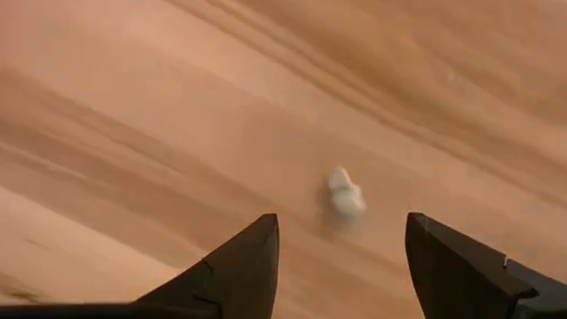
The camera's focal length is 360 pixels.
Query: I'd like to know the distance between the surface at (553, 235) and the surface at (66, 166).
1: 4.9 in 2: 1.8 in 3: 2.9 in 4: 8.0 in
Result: 4
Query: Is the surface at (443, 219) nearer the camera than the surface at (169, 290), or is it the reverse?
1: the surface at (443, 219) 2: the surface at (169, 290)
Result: 2
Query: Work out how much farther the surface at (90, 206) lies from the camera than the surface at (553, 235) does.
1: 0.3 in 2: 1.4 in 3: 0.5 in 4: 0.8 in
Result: 2
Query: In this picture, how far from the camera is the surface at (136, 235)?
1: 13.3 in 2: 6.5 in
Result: 2
